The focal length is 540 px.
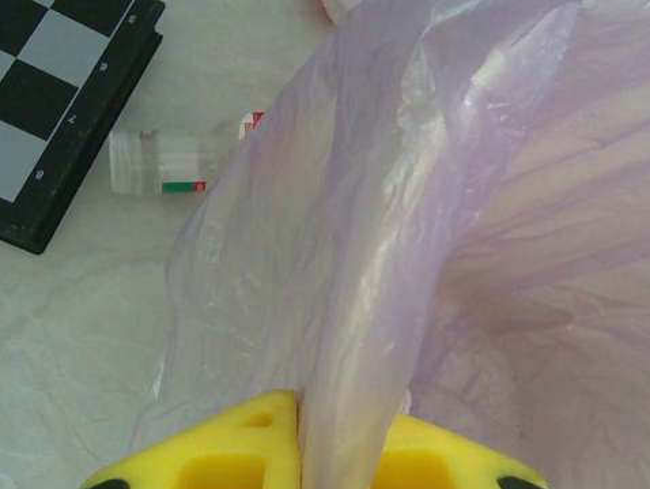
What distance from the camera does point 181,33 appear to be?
15.32 inches

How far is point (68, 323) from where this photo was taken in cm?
32.9

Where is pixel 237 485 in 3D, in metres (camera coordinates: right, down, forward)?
(-0.012, 0.032, 0.072)

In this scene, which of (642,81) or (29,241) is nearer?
(642,81)

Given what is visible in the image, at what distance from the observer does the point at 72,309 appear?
0.33 metres

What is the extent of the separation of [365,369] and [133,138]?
29.0cm

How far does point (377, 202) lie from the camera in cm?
7.2

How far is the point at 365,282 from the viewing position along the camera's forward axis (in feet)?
0.23

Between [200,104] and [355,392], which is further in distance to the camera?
[200,104]

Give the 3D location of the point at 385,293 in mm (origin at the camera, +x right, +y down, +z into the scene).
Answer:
(8, 6, 69)

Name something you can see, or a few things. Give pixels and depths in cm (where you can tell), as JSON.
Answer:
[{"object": "small bottle", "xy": [159, 160], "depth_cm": 32.3}, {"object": "lilac bag", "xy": [533, 162]}]

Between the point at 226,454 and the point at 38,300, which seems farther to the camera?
the point at 38,300

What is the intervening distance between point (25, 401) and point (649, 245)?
345 millimetres

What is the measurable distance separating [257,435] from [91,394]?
0.29 m

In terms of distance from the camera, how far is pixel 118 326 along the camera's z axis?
33.8 centimetres

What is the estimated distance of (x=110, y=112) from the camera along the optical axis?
1.112 ft

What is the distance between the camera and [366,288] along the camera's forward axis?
6.9 centimetres

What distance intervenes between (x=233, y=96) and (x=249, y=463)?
35.6 cm
